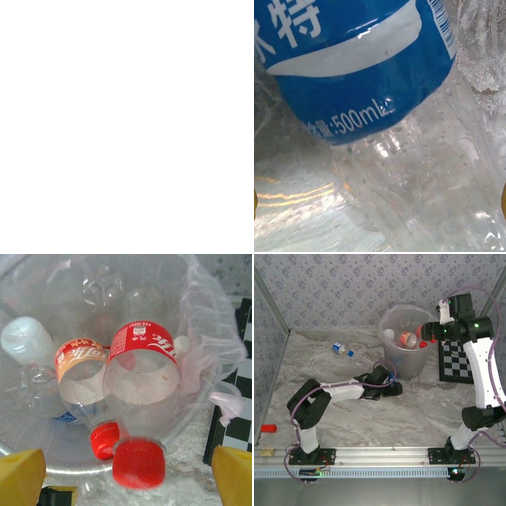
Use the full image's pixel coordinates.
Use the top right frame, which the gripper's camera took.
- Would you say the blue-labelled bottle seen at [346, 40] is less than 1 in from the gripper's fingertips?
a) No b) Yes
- a)
